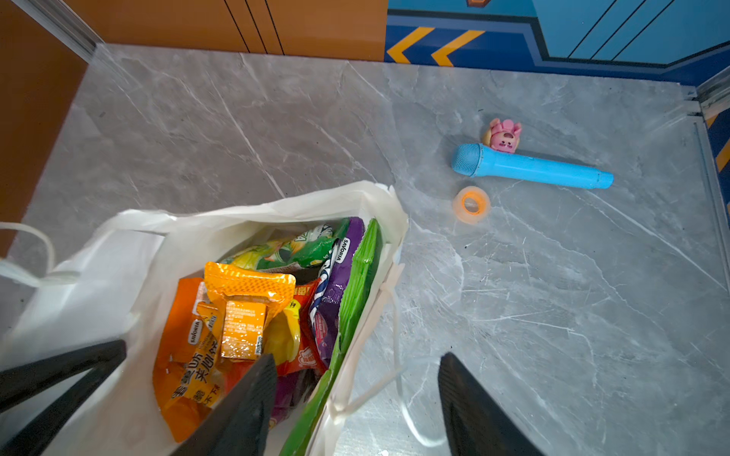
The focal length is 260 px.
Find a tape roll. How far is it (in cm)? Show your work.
Position in the image: (472, 205)
Endpoints: (458, 218), (484, 191)
Size in the image = √((484 − 458)² + (218 − 191)²) = 37 px
True size ≈ 5.6 cm
Distance = focal length × true size / size in the image = 260 × 5.6 / 37 = 39.4 cm
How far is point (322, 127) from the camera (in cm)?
45.3
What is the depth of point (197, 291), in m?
0.232
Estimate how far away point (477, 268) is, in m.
0.383
